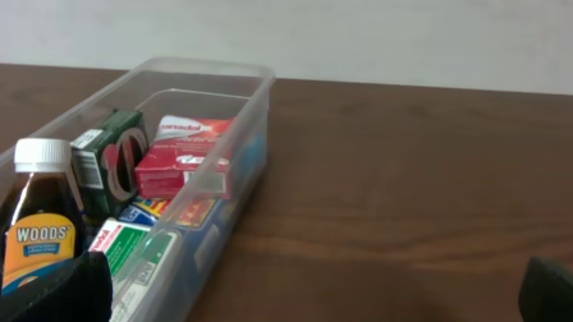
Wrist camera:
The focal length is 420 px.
Q: How far forward of the tool tip is the red box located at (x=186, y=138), along the tool axis? Answer in a sentence.
A: The approach depth from the fingertips to the red box is about 9.3 inches.
Q: gripper to the red box: go left or go right? Answer in a sentence.
A: To line up with the red box, the gripper must shift left.
